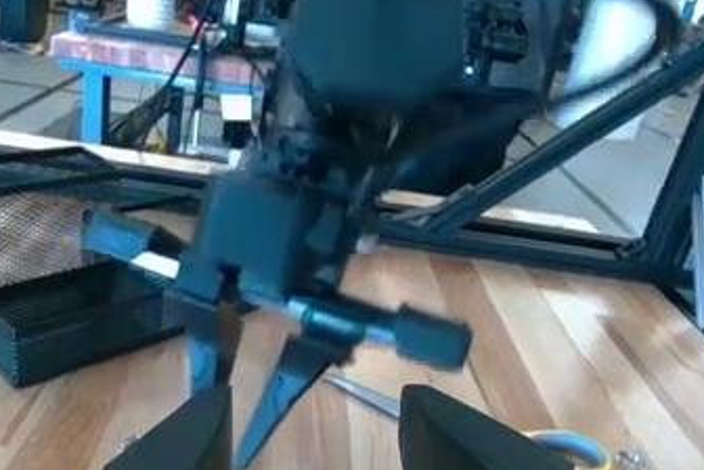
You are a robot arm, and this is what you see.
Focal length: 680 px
**Starting at the middle of the photo, does the path to the black organizer at 45,303 head away from or towards the left border? Format: JSON**
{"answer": "towards"}

**Would a small pan to the right move the black organizer at 45,303 closer to the edge of the picture? Format: JSON**
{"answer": "yes"}

